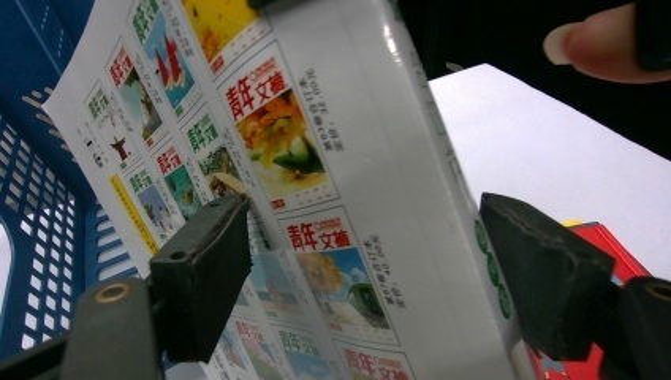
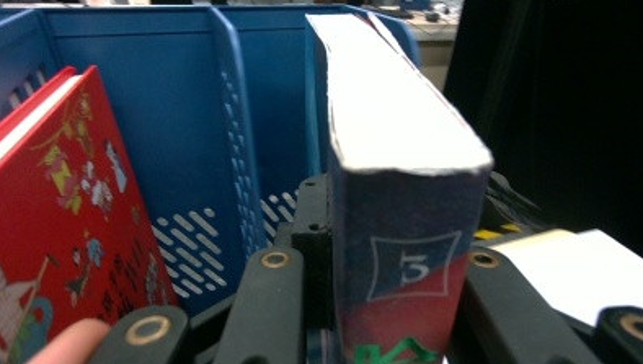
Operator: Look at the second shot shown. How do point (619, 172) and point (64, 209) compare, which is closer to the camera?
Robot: point (64, 209)
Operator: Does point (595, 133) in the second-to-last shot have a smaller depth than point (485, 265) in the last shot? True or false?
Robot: False.
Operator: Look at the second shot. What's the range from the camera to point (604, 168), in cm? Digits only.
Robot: 105.8
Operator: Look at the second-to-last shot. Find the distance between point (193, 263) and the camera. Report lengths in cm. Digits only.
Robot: 6.6
